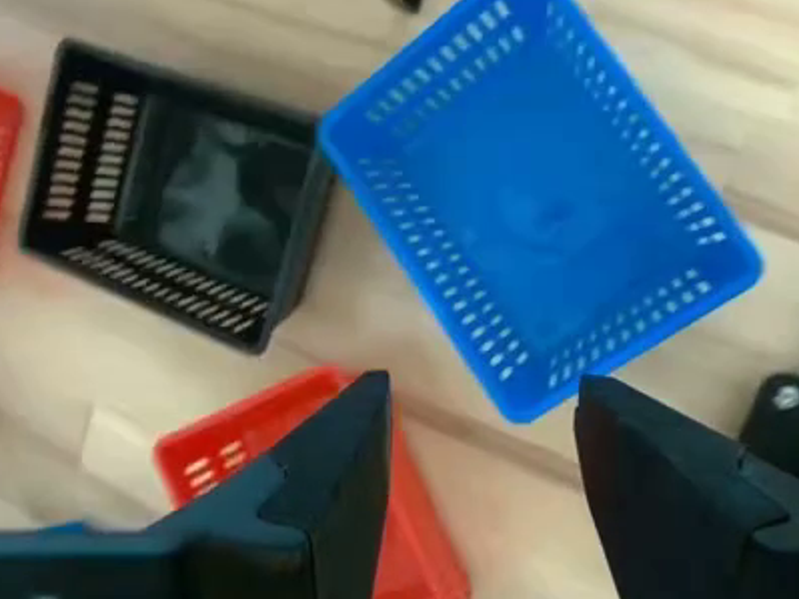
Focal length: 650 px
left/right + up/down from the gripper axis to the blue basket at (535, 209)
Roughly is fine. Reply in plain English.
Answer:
Move the gripper 0.04m right and 0.02m down.
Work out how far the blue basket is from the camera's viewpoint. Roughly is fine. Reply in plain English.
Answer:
The camera is 0.31m from the blue basket.
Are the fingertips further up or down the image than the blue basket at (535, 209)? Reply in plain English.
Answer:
In the image, the fingertips appear further down.
